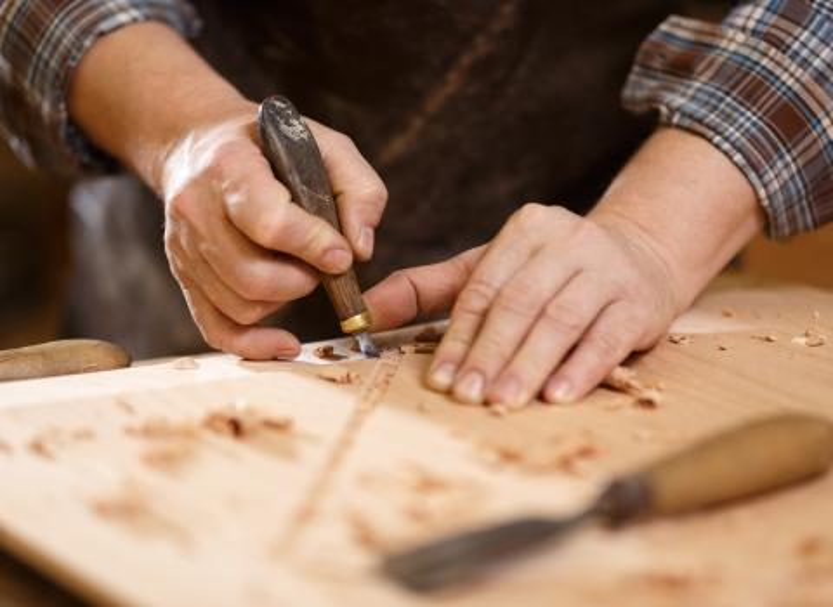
The range from the camera to the chisel with wooden handle @ <313, 200> is 81 centimeters.
